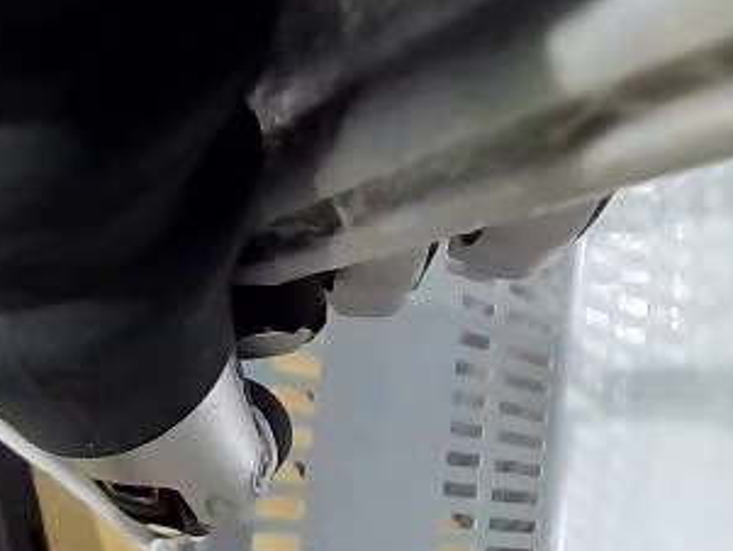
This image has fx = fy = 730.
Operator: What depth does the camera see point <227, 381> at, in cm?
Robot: about 8.6 cm
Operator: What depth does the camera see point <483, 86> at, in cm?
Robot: about 6.9 cm
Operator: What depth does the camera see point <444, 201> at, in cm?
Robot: about 7.6 cm
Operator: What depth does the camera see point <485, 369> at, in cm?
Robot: about 32.4 cm
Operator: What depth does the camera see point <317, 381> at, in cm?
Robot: about 25.9 cm
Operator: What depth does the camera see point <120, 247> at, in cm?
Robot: about 6.4 cm
